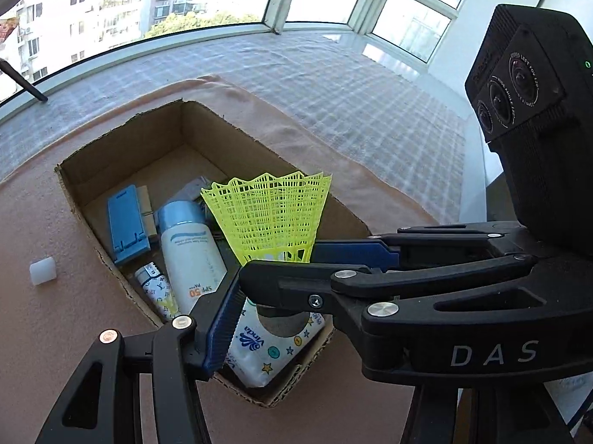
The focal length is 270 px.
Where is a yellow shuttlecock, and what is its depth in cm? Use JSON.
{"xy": [269, 217], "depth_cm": 12.4}
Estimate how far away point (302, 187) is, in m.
0.130
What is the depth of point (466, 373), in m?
0.040
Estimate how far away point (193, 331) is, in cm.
7.2
